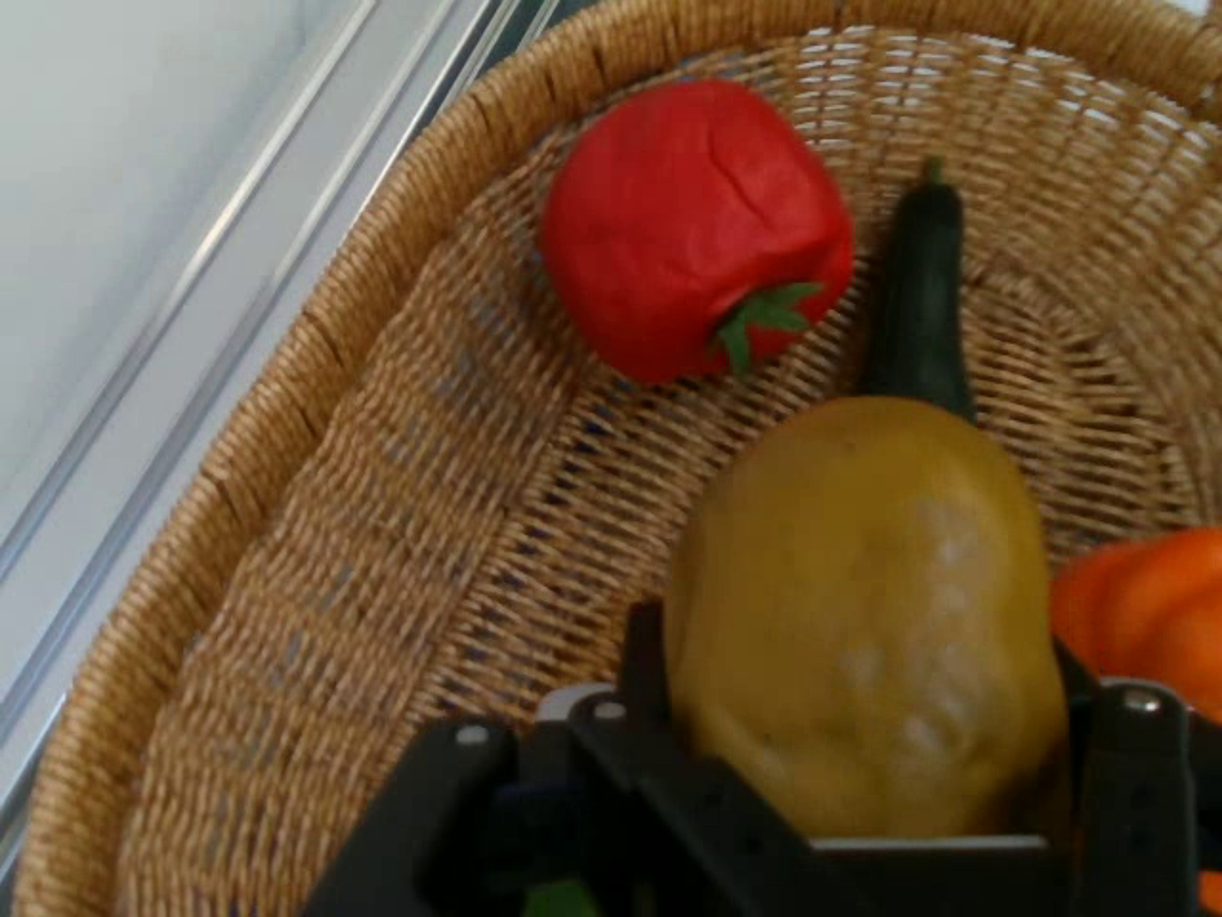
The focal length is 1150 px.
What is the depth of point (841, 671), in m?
0.135
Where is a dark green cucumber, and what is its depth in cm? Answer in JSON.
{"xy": [923, 287], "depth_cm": 30.6}
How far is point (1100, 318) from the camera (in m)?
0.317
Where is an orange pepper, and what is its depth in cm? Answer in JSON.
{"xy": [1144, 614], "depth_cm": 21.9}
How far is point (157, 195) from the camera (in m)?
0.393
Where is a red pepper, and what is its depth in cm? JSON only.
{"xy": [695, 220], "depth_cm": 26.9}
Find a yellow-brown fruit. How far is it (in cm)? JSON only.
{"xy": [871, 621], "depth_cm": 13.6}
